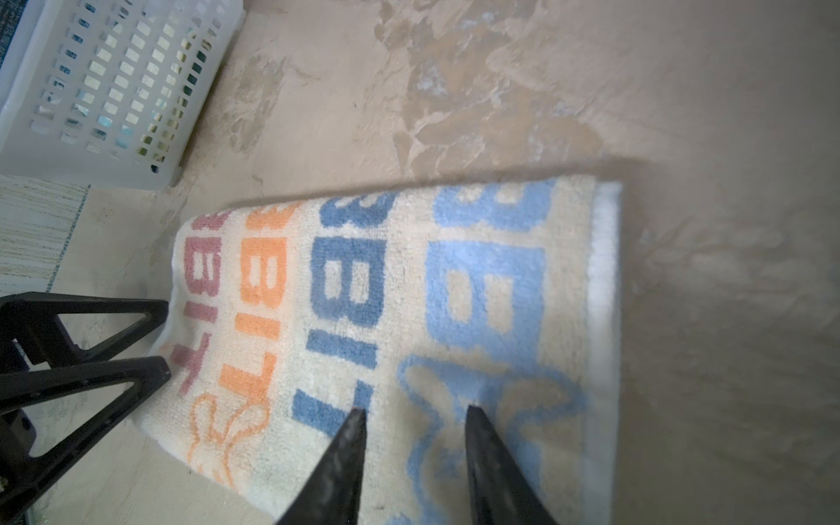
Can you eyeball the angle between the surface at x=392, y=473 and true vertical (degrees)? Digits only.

83

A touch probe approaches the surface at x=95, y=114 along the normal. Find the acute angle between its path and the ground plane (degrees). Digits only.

13

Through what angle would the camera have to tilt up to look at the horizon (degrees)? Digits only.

59

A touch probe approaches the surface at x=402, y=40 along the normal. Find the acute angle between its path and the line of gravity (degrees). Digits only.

0

